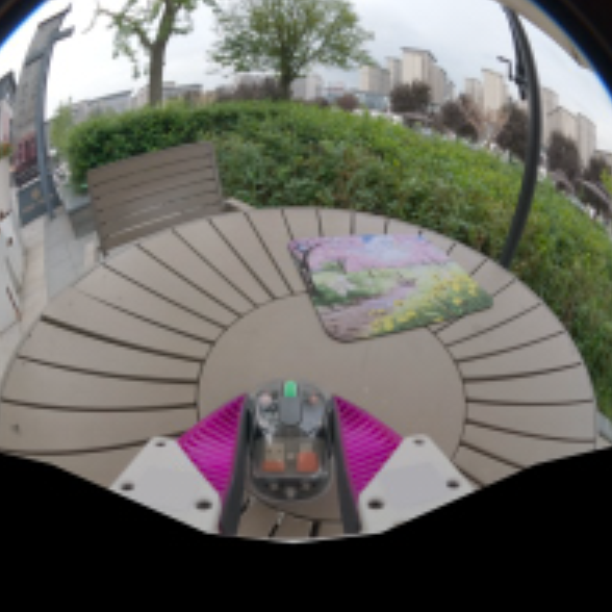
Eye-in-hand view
- Work out how far the point at column 241, row 320 is from the camera's viewpoint. (in meters)
- 0.292 metres.
- So how far away from us is the point at column 142, row 366 in this picture in meters?
- 0.230 metres.
- What's the extra depth of the point at column 488, row 366 beyond the point at column 444, row 416 in meters?
- 0.041 metres.
- Let me know the depth of the point at column 173, row 213. (in meters)
- 0.833 metres.
- Compute the depth of the point at column 176, row 388 in camera coordinates. (in meters)
- 0.218 metres.
- what is distance of the point at column 332, row 507 to the camera
(in meters)
- 0.153 metres.
